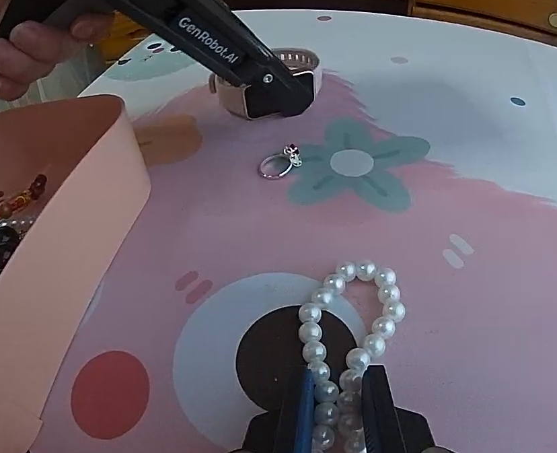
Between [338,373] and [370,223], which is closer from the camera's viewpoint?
[338,373]

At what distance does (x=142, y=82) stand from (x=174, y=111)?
0.071m

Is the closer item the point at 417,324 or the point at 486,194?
the point at 417,324

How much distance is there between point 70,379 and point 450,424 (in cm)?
14.0

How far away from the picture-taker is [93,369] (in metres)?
0.141

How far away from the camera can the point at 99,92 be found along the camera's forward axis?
0.306 metres

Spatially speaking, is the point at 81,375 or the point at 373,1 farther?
the point at 373,1

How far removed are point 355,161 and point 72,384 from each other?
0.539 ft

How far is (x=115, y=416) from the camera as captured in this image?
0.127m

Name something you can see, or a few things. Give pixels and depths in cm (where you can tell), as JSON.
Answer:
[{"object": "pink box", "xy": [73, 249], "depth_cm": 14.9}, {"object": "pearl bracelet", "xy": [356, 303]}, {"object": "red stone", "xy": [278, 163], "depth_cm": 20.8}, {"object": "watch", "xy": [299, 55], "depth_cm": 25.3}]

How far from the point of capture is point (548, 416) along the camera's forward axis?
106 millimetres

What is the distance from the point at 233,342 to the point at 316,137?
0.124 metres

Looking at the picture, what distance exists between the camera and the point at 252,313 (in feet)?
0.491

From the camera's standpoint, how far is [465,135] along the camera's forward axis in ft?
0.694

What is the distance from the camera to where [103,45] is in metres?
1.089

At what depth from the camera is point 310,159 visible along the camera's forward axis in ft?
0.680

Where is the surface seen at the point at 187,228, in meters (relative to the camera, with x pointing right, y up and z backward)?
(-0.041, 0.000, -0.184)

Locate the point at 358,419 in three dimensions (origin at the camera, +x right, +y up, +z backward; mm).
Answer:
(23, -58, -113)
